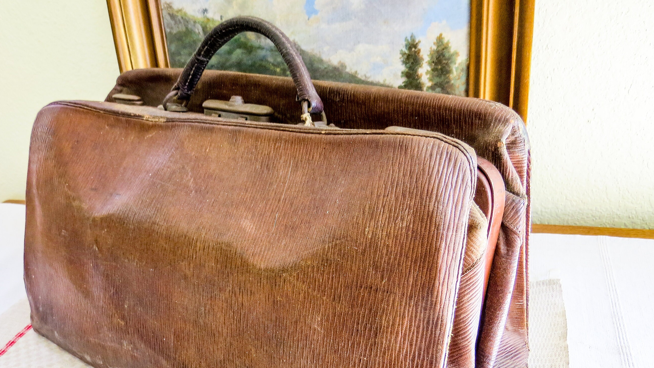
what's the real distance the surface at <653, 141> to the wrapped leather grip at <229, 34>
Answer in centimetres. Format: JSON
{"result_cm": 47.8}
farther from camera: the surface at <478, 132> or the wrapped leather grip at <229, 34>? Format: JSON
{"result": "wrapped leather grip at <229, 34>"}
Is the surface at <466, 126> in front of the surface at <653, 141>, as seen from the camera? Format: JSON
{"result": true}
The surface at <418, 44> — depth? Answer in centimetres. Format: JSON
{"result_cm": 63.9}
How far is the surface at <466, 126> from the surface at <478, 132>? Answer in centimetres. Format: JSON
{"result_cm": 1.3}
